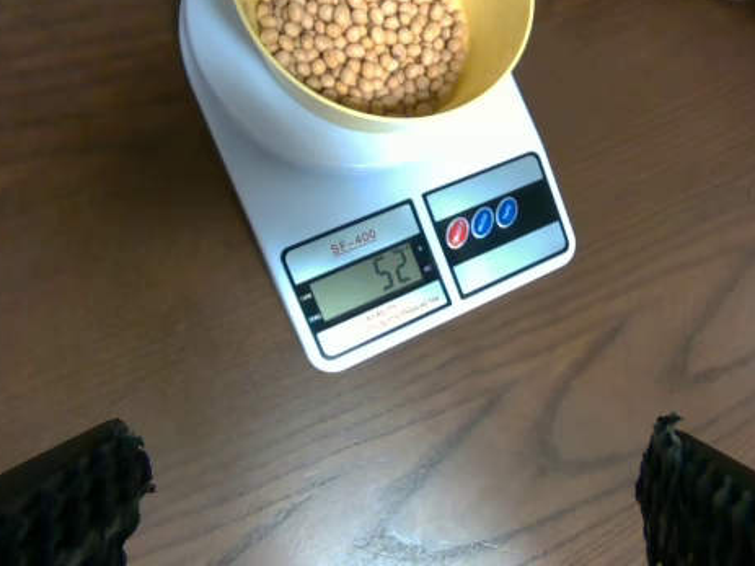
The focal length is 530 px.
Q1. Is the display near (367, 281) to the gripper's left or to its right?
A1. left

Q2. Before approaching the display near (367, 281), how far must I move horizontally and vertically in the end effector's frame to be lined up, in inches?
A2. 0.5 inches left and 1.6 inches down

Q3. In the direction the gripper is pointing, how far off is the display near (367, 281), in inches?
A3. 6.0 inches

